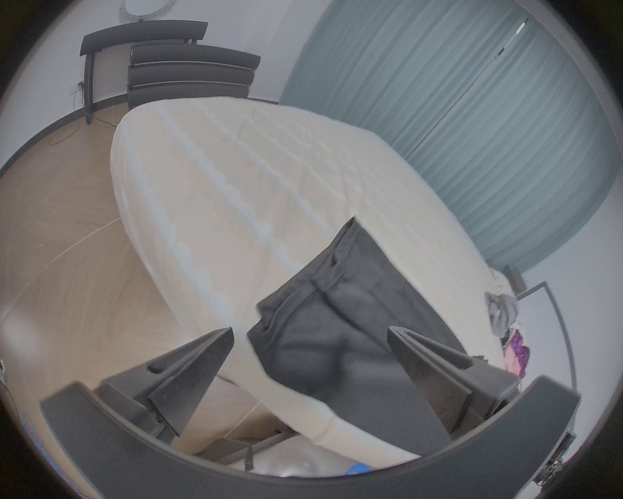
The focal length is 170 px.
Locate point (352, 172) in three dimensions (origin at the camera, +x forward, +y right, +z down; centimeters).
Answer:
(36.2, 9.5, -17.8)

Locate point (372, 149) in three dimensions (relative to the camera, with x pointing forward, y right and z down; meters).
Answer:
(0.648, 0.268, -0.439)

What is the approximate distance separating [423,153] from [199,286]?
69.24 inches

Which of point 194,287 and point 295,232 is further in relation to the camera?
point 295,232

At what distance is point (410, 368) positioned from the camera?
0.203 ft

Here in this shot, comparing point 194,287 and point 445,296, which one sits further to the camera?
point 445,296

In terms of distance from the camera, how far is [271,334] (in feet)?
0.384

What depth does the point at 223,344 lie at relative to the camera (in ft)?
0.276

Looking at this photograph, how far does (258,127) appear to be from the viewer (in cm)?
28.4

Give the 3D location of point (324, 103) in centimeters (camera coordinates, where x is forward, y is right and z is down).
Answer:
(144.7, 14.7, -156.9)

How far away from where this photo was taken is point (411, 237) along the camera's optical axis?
0.341 m

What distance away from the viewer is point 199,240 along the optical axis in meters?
0.131

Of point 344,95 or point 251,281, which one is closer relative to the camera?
point 251,281

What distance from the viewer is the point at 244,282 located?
0.134 m

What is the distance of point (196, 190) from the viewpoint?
0.496 ft

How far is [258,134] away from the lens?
0.268 metres

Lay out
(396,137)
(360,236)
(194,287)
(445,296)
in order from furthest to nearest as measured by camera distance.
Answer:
(396,137)
(445,296)
(360,236)
(194,287)

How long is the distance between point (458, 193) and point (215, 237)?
1.800m

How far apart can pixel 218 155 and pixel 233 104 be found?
245 millimetres

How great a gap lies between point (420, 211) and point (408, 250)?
0.944ft

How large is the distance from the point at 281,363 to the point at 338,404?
0.066 meters

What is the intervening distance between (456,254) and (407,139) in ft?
4.177

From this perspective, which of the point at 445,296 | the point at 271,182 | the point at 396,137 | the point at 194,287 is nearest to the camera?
the point at 194,287
